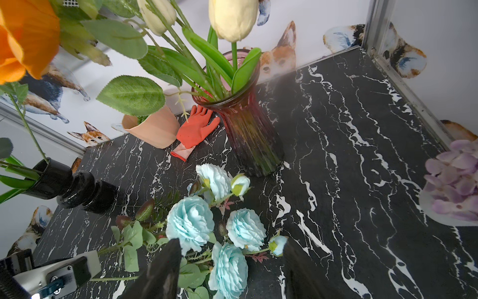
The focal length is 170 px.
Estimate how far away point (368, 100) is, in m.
0.35
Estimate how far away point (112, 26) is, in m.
0.14
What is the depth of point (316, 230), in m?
0.28
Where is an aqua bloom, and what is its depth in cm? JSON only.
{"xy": [228, 278], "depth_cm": 24.2}
